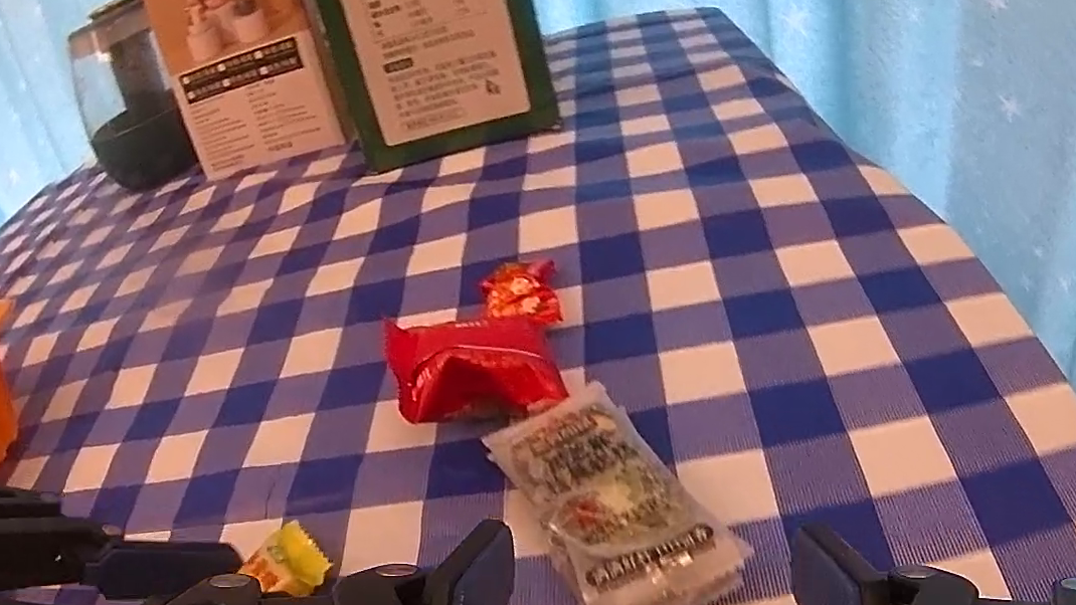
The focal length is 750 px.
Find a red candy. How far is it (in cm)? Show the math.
Position in the image: (477, 366)
Opposite edges: (393, 371), (556, 366)
Apparent span = √((556 − 393)² + (371 − 366)²) = 163 px
True span ≈ 5.6 cm
Depth = focal length × true span ÷ apparent span = 750 × 5.6 ÷ 163 = 25.8 cm
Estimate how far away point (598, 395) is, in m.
0.239
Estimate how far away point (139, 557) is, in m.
0.182
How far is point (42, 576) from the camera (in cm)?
16.3
